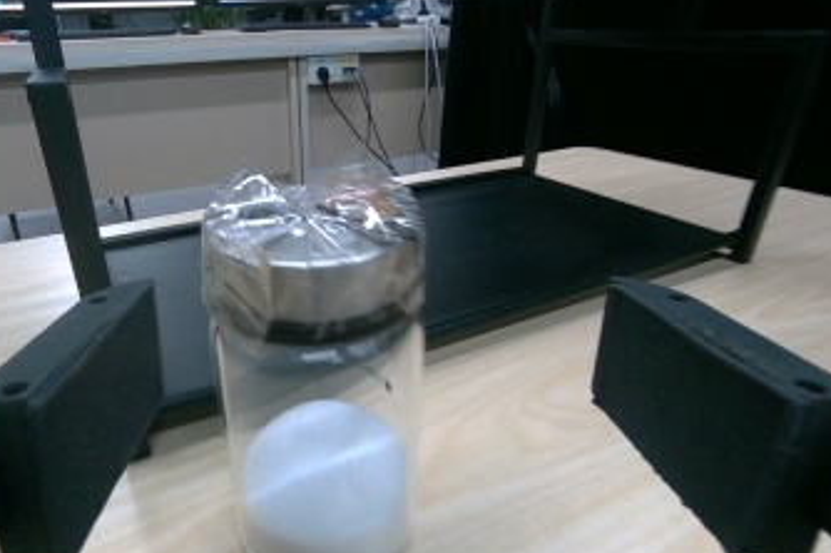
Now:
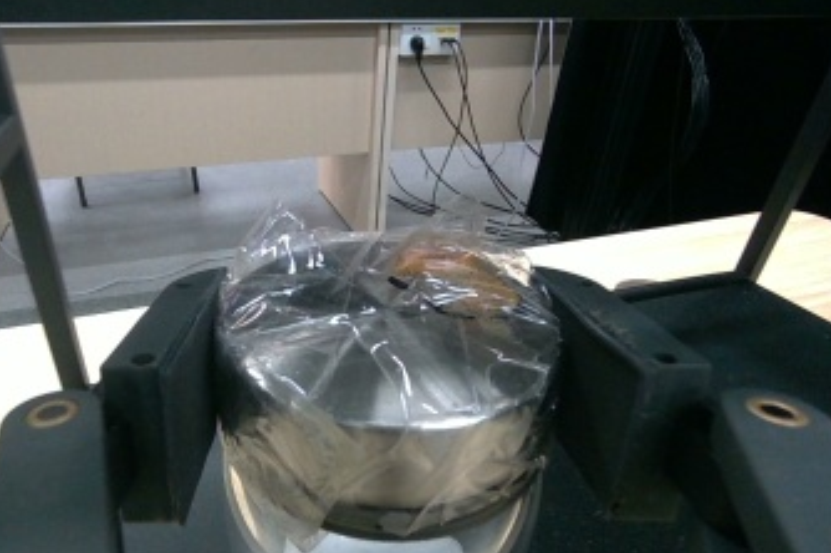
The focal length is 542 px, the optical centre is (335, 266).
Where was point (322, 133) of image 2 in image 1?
[247, 157]
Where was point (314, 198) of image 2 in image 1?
hidden
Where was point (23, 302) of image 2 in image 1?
out of view
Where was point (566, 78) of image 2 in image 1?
[449, 91]
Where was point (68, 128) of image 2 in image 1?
[8, 167]
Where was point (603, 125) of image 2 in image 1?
[484, 128]
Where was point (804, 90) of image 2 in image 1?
[624, 85]
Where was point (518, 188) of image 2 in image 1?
hidden
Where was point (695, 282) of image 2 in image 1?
[496, 173]
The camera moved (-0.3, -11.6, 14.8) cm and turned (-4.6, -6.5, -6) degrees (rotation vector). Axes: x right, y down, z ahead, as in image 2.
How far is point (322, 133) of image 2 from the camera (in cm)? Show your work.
Match in image 1: (247, 157)
Lens distortion: small
Corrected for the turn = (247, 157) rotated by (4.6, 6.5, 6) degrees = (322, 107)
Shift in y = 107 - 133 = -26 px
Pixels from centre = 107 - 266 = -159 px
Depth = (focal length * move down - pixels from centre * move ahead) / shift = (542 * (-11.6) - (-159) * 14.8) / (-26) = (-6287.2 - (-2353.2)) / (-26) = -3934 / (-26) = 151.3 cm
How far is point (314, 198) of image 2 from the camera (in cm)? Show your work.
Match in image 1: hidden, so can't triangulate
Depth by eye: about 217.7 cm
